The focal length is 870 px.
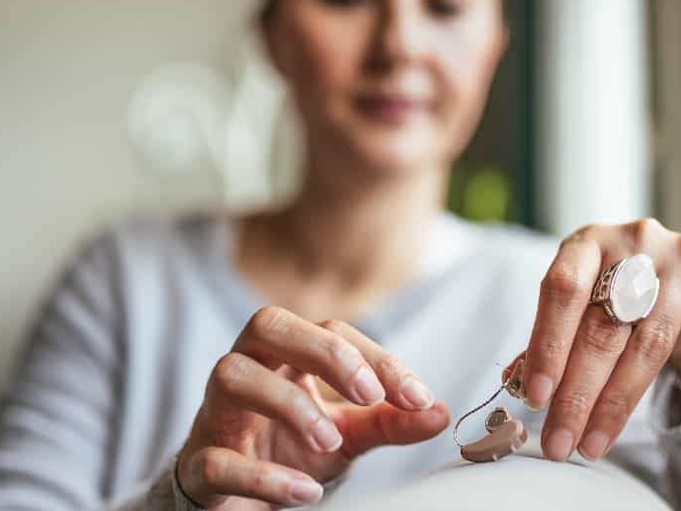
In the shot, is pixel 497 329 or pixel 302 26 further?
pixel 302 26

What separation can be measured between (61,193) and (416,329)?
207cm

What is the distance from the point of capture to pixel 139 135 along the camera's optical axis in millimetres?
2536

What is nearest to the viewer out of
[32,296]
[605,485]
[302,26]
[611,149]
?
[605,485]

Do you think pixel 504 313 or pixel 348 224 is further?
pixel 348 224

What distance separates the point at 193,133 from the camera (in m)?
2.52

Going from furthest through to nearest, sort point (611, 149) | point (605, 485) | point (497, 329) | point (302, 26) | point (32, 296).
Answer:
point (32, 296) → point (611, 149) → point (302, 26) → point (497, 329) → point (605, 485)

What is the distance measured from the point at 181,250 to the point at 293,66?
224 millimetres

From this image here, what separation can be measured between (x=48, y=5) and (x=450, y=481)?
2550 mm

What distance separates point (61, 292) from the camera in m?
0.85

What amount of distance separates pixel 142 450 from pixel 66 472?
0.22ft

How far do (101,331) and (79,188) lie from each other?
6.03 ft

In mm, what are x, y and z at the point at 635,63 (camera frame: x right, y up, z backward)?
(460, 299, -1328)

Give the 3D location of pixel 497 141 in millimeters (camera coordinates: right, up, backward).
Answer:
(364, 263, -1985)

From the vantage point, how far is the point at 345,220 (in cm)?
85

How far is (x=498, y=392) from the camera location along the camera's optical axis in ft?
1.12

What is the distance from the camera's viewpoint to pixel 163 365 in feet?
2.41

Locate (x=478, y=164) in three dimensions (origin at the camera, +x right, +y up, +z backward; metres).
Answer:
(0.34, 0.22, -2.09)

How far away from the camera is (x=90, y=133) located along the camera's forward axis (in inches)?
99.5

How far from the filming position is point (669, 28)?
1126 millimetres

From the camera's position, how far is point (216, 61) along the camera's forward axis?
2.55 m

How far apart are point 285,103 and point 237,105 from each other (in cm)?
16

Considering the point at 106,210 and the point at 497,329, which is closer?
the point at 497,329
